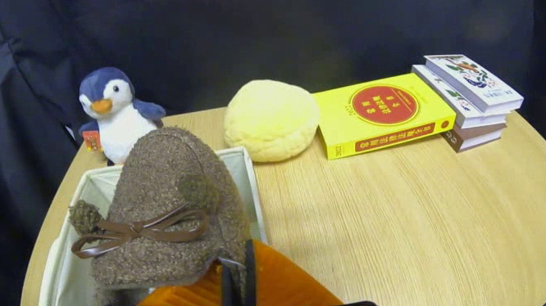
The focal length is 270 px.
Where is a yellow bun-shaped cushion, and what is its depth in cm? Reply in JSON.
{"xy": [272, 120], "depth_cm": 40.8}
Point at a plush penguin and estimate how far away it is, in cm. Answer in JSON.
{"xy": [113, 114], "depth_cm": 44.0}
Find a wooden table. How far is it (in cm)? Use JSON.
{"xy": [430, 237], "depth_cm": 28.0}
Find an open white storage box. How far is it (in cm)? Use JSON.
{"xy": [69, 285], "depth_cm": 16.6}
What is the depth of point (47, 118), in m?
0.707
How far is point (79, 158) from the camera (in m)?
0.599
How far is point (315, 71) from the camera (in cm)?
66.1
